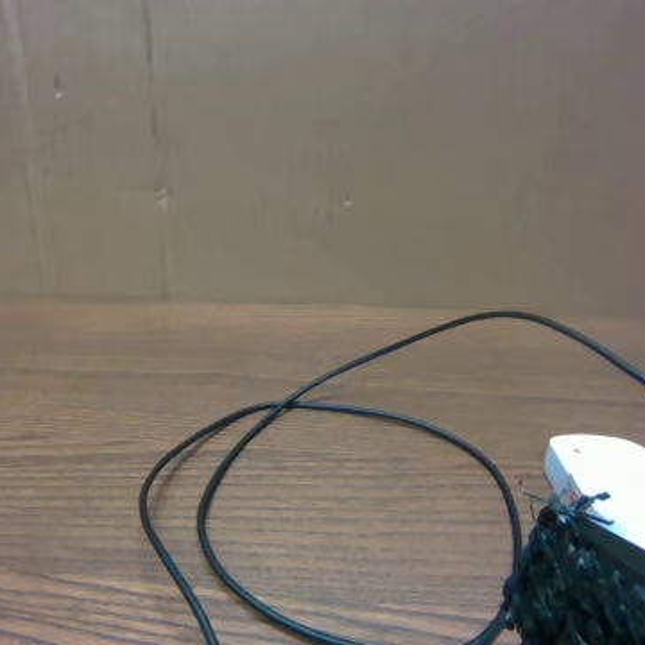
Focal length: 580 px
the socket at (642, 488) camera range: 11.4 inches.
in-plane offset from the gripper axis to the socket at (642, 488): Right by 7.7 inches, down by 4.9 inches.
